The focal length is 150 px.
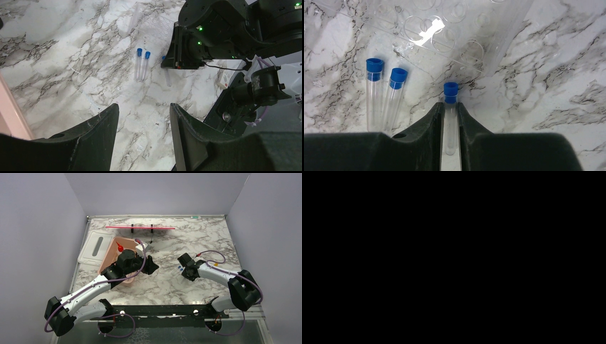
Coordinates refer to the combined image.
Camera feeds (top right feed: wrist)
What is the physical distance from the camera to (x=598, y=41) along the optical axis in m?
0.114

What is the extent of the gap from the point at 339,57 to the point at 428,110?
0.098m

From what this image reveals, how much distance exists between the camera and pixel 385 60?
0.140 meters

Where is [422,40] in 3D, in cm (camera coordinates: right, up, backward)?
(-2.8, 3.8, -12.9)

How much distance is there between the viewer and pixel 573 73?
126 millimetres

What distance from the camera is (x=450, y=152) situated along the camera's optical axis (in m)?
0.179

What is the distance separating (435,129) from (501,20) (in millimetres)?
91

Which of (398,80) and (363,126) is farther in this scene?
(363,126)

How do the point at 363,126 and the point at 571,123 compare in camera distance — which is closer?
the point at 571,123

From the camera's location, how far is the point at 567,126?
0.147 meters

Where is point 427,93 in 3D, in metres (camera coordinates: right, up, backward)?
(-0.028, -0.007, -0.150)

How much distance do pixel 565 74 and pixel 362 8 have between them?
175mm

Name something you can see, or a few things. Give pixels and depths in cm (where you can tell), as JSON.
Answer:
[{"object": "clear tube rack", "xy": [446, 28]}, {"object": "single blue-capped tube", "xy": [450, 89], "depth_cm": 13.5}]

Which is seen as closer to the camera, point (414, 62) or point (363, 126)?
point (414, 62)

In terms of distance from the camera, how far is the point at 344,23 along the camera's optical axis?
13.0cm

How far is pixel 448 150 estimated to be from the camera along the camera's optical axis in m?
0.178

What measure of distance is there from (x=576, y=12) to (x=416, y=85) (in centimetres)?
13.9

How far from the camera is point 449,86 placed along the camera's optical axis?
0.135 metres
